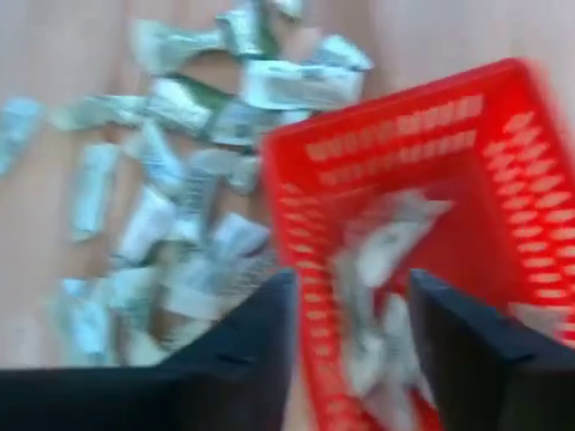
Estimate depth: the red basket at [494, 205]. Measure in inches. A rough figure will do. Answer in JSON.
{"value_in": 7}
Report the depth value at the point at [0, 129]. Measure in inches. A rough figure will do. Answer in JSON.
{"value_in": 11}
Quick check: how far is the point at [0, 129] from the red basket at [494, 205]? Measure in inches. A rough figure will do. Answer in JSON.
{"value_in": 13}
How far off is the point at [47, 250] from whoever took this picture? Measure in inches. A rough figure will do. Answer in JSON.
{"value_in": 10}
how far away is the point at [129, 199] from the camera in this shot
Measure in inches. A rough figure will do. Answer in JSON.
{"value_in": 10}
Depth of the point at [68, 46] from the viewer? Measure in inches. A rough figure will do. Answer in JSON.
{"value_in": 12}
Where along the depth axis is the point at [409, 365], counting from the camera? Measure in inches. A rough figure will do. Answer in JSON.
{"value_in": 7}
